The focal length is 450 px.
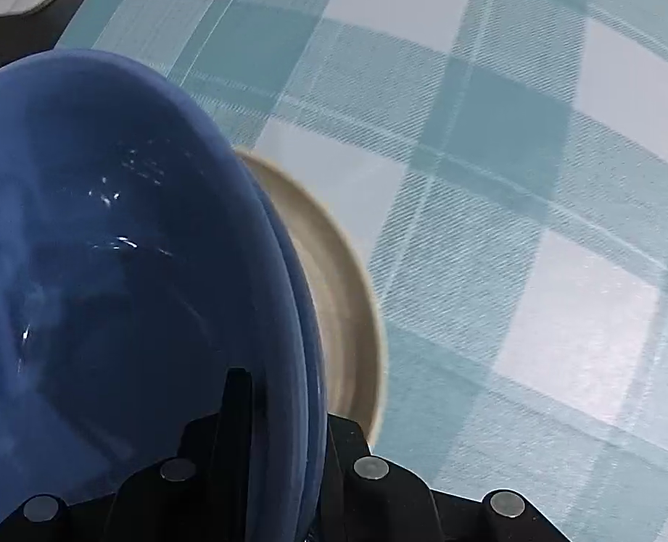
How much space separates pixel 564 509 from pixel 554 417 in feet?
0.182

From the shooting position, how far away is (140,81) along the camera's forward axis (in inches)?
3.72

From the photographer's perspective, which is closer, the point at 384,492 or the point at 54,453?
the point at 384,492

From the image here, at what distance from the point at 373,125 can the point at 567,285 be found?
0.134 metres

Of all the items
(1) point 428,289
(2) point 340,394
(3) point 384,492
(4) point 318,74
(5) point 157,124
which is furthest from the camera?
(4) point 318,74

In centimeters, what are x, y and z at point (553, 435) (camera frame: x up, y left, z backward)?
(-8.4, -11.8, -20.2)

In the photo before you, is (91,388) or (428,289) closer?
(91,388)

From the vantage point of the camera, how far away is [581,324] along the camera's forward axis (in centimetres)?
20.8

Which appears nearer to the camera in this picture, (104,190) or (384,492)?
(384,492)

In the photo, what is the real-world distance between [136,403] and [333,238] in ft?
0.371

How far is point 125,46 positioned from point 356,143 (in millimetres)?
181

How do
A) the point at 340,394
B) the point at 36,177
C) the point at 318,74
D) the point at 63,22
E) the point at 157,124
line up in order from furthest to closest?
the point at 63,22, the point at 318,74, the point at 340,394, the point at 36,177, the point at 157,124

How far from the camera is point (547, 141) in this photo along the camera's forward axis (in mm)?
221

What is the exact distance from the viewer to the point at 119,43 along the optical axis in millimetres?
260

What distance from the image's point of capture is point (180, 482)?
6.8 centimetres

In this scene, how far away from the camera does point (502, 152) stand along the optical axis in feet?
0.732

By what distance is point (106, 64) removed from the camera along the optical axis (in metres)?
0.095

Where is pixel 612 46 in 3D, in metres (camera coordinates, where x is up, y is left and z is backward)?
(0.144, -0.190, -0.223)

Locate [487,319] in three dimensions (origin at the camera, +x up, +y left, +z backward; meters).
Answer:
(-0.024, -0.077, -0.214)

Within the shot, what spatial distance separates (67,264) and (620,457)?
0.940ft

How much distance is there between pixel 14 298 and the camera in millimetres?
139

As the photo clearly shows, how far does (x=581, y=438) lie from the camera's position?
0.654ft

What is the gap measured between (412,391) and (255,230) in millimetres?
160
